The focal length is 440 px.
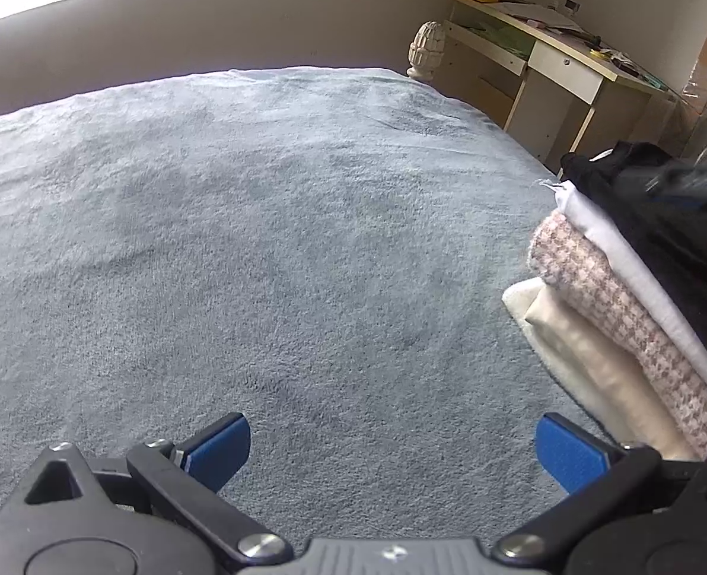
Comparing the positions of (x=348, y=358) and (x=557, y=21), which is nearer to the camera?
(x=348, y=358)

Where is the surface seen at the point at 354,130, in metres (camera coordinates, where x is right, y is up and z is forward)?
(-0.001, 0.256, 0.691)

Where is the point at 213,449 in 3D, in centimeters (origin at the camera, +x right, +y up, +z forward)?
(-4.0, -4.4, 11.3)

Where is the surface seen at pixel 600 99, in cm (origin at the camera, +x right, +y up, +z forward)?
(70.3, 55.8, 105.7)

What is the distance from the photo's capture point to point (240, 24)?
1.314 metres

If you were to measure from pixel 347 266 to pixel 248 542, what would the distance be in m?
0.406

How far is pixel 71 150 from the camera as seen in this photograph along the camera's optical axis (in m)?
0.559

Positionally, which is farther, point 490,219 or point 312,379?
point 490,219

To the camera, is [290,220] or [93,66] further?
[93,66]

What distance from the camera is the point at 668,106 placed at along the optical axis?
1106 mm

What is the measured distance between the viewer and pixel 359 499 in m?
0.295

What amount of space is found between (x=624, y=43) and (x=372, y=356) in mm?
1649

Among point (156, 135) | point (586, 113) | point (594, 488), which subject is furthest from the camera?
point (586, 113)

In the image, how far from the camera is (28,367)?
315 mm

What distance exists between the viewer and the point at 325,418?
339 millimetres

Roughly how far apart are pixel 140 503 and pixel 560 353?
15.44 inches

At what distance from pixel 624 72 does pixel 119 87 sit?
134.9 centimetres

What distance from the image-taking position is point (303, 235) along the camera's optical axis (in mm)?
487

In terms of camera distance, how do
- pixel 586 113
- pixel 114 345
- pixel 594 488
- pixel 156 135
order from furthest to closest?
1. pixel 586 113
2. pixel 156 135
3. pixel 114 345
4. pixel 594 488

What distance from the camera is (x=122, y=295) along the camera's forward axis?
0.391m

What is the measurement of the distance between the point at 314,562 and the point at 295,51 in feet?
5.546

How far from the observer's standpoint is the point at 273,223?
19.54 inches

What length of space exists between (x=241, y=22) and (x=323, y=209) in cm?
120.1
